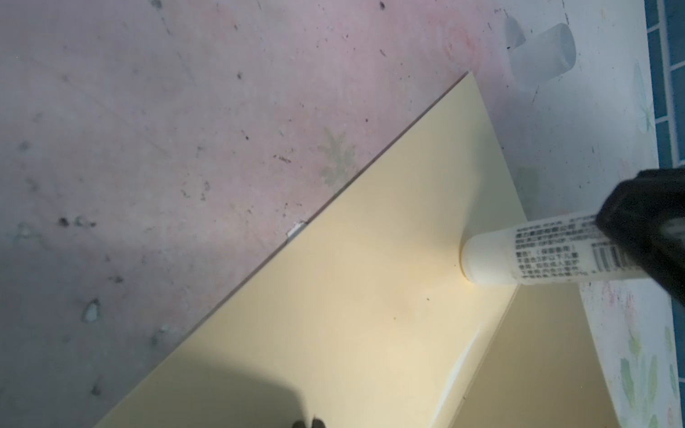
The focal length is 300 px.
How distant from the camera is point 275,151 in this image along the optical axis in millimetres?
103

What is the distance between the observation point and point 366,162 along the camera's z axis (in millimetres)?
127

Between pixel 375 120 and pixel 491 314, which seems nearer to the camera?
pixel 375 120

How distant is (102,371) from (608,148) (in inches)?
16.19

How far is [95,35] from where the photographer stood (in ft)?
0.250

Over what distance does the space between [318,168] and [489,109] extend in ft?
0.424

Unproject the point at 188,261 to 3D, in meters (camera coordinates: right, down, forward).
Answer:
(-0.043, 0.012, 0.080)

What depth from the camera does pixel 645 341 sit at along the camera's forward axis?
0.344 m

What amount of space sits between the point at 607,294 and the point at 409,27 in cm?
27.6

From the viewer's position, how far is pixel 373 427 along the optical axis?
109 millimetres

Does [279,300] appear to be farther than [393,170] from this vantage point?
No

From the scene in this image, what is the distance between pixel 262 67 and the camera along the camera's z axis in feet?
0.345

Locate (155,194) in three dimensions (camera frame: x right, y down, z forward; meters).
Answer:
(-0.051, -0.005, 0.078)

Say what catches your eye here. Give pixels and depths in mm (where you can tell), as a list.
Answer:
- white glue stick (508,257): 139 mm
- envelope (330,313): 105 mm
- clear plastic cap (542,55)

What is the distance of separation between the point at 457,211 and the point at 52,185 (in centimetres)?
15.6

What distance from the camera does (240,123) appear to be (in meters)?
0.097

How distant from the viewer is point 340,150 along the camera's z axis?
120 millimetres

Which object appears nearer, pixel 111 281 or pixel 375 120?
pixel 111 281
